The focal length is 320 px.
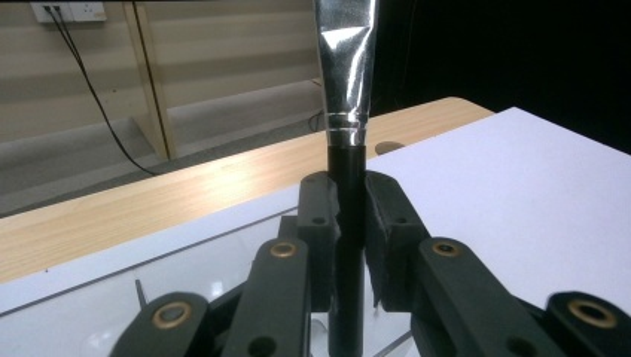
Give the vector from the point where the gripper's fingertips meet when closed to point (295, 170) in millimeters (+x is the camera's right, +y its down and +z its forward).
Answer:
(-32, -17, 241)

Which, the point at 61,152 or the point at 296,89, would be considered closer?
the point at 61,152

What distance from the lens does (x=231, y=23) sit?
127.3cm

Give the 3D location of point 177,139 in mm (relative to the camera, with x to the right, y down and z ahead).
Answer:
(-611, -175, 1422)

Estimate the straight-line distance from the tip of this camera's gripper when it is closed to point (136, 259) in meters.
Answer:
0.179

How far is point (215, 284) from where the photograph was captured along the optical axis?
0.693 ft

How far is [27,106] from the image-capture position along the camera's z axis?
3.281 feet

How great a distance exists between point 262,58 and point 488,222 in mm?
1353

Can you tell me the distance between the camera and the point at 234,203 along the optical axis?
0.995ft

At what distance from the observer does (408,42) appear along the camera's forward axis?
1.300 metres

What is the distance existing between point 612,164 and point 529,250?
23.3 cm

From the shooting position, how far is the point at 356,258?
0.090 meters

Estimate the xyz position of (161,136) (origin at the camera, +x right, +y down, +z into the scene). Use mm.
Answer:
(-649, -179, 1350)

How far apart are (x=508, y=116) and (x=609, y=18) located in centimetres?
55.5

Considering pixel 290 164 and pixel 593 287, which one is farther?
pixel 290 164

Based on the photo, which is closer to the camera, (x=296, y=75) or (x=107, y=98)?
(x=107, y=98)

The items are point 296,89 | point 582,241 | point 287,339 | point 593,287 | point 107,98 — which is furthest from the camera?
point 296,89

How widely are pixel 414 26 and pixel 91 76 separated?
117.2 centimetres

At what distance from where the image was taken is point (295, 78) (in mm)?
1619

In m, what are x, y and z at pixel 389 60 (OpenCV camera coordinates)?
(0.295, -0.480, 1.303)

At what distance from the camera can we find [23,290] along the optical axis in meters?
0.197

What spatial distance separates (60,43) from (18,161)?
1.827 feet

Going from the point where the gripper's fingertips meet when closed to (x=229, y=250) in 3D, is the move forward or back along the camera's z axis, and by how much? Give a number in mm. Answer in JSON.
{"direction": "forward", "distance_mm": 122}

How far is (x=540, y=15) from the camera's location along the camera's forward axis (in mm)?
860

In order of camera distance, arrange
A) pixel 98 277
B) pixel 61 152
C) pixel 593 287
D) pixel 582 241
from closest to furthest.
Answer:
pixel 98 277
pixel 593 287
pixel 582 241
pixel 61 152

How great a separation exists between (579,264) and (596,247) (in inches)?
1.33

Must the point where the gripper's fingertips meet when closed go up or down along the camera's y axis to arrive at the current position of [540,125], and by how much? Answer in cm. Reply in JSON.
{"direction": "up", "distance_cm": 8.3}
